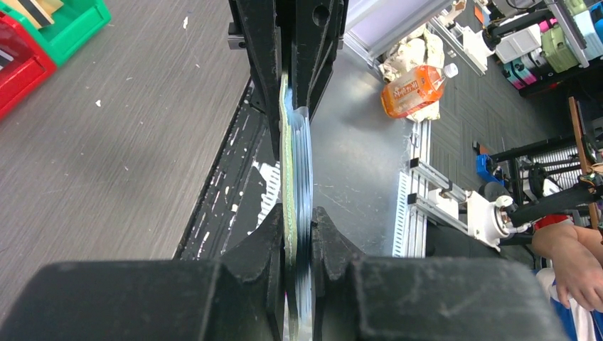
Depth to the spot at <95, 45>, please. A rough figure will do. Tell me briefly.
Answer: 47 cm, roughly.
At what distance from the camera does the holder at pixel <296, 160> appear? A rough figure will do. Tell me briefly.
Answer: Around 14 cm.
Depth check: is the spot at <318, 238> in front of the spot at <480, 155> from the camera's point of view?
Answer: yes
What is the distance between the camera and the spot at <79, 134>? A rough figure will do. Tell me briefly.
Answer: Depth: 43 cm.
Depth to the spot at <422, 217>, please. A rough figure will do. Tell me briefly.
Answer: Depth: 85 cm.
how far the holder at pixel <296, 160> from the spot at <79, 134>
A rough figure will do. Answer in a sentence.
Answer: That's roughly 43 cm.
